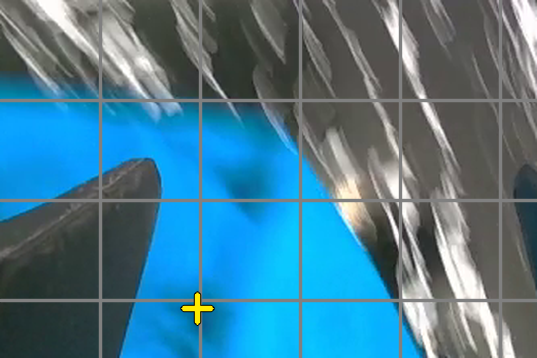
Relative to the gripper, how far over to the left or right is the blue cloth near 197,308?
Left 0.071 metres.
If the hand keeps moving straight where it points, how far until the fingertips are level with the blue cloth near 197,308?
About 0.042 metres.
